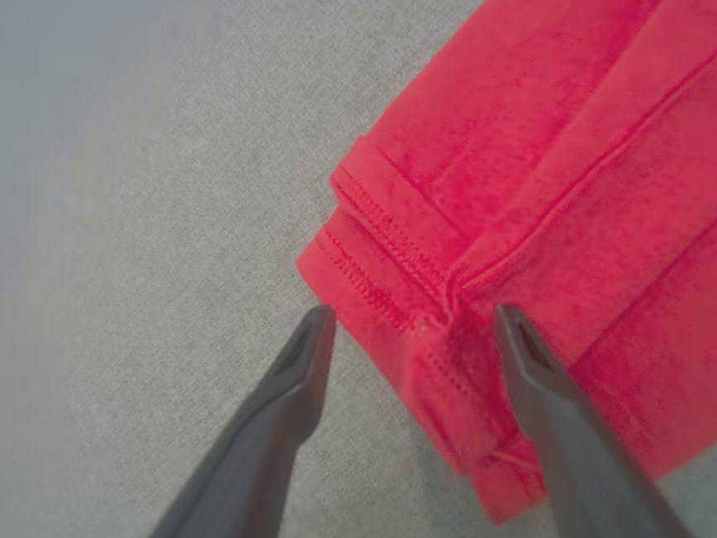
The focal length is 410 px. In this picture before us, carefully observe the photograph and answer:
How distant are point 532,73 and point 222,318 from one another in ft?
0.462

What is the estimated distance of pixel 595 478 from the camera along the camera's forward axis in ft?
0.185

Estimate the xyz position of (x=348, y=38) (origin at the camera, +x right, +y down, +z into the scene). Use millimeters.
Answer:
(-4, -95, 167)

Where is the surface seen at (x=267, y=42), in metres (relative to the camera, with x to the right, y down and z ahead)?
(-0.043, -0.108, 0.199)

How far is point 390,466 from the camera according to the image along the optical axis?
12.1 centimetres

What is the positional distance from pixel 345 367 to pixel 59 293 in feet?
0.659

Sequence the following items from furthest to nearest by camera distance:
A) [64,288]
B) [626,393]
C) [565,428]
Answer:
[64,288]
[626,393]
[565,428]

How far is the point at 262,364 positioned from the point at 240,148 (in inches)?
3.78

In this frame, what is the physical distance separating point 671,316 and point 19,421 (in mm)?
310

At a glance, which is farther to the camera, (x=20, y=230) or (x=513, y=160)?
(x=20, y=230)

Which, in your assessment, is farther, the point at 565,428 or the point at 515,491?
the point at 515,491

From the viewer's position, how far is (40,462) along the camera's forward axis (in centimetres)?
22.1

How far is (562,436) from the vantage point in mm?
64

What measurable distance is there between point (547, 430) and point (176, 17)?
31.1 cm

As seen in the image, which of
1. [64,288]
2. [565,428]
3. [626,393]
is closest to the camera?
[565,428]

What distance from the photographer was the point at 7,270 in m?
0.314

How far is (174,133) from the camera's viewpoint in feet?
0.737

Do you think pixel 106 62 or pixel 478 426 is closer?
pixel 478 426

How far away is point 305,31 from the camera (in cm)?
18.4

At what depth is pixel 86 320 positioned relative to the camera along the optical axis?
0.226 m

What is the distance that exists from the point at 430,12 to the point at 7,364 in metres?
0.311

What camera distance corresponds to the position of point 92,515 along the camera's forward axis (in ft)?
0.617

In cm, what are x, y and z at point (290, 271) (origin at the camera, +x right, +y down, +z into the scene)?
(-2.5, 0.1, 15.6)
